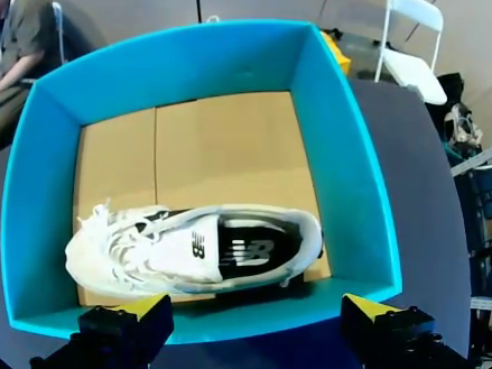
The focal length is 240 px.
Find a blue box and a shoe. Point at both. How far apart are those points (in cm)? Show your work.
Blue box: pixel (234, 56), depth ≈ 25.1 cm
Shoe: pixel (216, 249), depth ≈ 17.6 cm
Gap across the image ≈ 22.4 cm
Depth gap = 25.1 - 17.6 = 7.5 cm
Total distance = √(gap across the image² + depth gap²) = √(22.4² + 7.5²) = 23.6 cm
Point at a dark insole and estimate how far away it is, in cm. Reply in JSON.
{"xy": [249, 250], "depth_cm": 24.4}
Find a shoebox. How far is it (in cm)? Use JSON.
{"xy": [224, 84], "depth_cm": 30.3}
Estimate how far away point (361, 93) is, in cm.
36.3
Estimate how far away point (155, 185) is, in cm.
29.4
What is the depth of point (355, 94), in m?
0.360
